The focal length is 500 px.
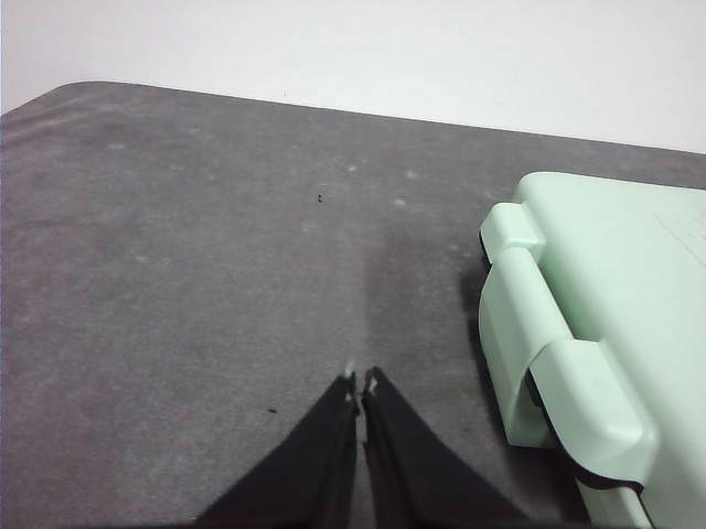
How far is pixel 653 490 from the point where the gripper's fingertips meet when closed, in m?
0.117

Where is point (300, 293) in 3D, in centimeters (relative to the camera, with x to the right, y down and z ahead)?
(-4.1, 1.9, 33.8)

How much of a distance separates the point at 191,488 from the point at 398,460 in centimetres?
17.2

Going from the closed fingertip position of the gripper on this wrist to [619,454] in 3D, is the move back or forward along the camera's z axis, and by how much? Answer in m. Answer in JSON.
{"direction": "forward", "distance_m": 0.049}

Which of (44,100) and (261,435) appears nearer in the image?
(261,435)

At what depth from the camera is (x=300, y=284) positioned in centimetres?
34.6

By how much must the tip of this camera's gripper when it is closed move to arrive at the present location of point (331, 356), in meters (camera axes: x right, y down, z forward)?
(-0.018, 0.024, 0.169)

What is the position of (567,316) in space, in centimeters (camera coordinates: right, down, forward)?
(9.7, 2.4, 23.6)

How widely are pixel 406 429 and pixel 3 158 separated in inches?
19.86

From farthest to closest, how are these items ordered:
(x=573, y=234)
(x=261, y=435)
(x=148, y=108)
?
(x=148, y=108) → (x=573, y=234) → (x=261, y=435)

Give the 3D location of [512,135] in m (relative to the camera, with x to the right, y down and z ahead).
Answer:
(0.207, -0.178, 0.687)

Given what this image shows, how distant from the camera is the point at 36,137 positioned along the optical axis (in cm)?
49.6

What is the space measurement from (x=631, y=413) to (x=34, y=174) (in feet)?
1.546

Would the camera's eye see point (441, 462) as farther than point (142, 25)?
No

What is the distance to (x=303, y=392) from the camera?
267 mm

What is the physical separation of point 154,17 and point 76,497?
601 mm

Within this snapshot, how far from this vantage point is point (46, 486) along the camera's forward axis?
21.0 cm

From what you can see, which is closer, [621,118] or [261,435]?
[261,435]

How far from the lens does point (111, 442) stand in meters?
0.230

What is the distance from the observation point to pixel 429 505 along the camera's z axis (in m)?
0.068

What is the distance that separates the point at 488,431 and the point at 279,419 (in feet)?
0.352

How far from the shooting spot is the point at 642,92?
67.6cm

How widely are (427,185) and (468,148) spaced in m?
0.145

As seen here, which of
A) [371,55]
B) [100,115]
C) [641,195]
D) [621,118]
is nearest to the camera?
[641,195]

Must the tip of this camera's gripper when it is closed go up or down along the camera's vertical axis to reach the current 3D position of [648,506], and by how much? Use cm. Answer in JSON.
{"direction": "down", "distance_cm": 5.3}

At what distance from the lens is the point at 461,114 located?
694mm

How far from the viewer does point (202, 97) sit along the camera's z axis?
668 mm
